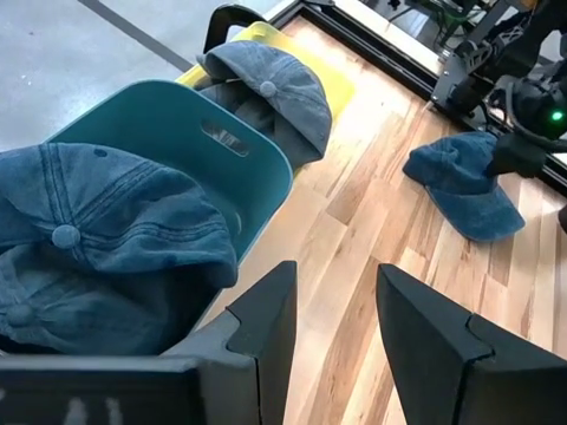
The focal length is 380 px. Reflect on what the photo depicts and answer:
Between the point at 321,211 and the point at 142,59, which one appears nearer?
the point at 321,211

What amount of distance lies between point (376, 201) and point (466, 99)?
317mm

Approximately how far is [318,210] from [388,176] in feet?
0.50

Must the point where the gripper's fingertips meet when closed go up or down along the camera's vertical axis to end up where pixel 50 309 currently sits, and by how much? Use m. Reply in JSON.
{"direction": "down", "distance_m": 0.043}

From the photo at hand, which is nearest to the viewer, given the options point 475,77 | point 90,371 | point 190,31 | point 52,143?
point 90,371

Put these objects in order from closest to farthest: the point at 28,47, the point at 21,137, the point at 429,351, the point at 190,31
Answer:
the point at 429,351 < the point at 21,137 < the point at 28,47 < the point at 190,31

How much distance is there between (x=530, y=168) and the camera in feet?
1.53

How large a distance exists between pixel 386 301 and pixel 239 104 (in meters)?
0.43

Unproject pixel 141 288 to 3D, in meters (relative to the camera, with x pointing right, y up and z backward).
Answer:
(-0.112, -0.060, -0.310)

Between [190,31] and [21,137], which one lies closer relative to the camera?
[21,137]

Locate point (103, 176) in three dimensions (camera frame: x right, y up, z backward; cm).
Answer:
(-13.8, 2.8, -30.3)

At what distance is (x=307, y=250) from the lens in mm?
488

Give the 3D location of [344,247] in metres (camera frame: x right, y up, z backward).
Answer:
(0.082, -0.047, -0.508)

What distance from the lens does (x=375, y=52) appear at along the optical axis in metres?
0.74

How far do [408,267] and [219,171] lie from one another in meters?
0.29

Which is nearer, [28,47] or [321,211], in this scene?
[321,211]

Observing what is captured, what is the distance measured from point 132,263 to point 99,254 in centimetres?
2.5

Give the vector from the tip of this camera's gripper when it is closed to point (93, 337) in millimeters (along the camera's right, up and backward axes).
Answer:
(-149, -67, -164)

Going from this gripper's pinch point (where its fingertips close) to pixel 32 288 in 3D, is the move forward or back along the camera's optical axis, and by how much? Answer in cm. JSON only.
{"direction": "forward", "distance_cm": 14.7}

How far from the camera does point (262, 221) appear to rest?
39.8cm

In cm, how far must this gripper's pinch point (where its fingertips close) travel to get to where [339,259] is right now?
39.5

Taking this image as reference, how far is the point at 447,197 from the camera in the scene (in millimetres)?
600

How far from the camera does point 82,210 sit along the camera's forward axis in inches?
11.36

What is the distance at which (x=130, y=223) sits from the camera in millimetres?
306

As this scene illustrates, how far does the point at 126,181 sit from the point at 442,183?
18.84 inches

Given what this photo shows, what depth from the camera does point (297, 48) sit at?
592 millimetres

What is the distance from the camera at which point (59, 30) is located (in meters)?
1.63
